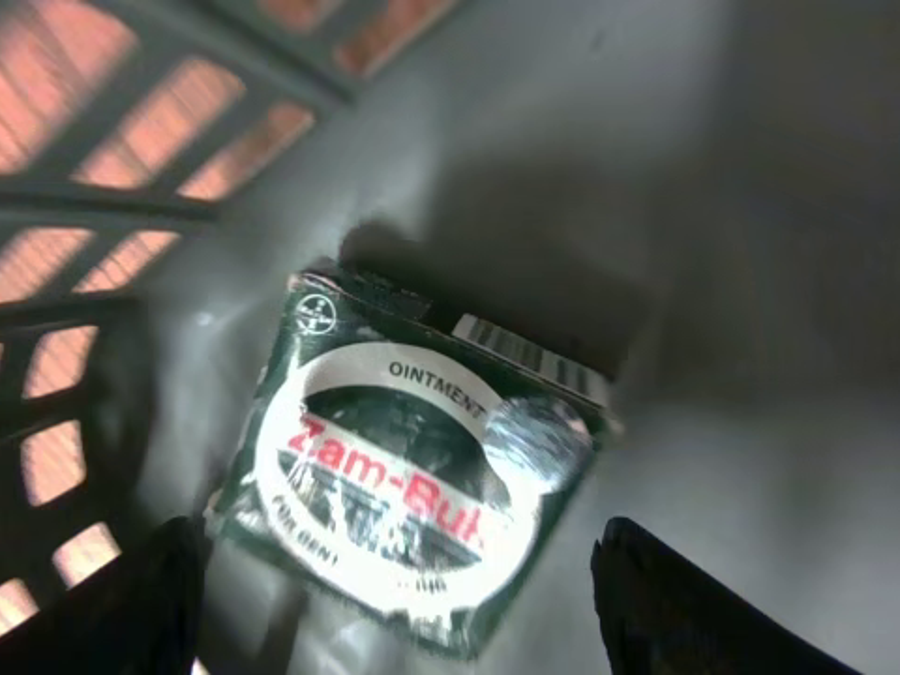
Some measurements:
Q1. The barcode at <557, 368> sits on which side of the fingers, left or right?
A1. right

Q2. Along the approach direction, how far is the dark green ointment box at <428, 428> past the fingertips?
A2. 2.3 centimeters

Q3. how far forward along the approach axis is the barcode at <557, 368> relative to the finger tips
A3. 3.2 centimeters

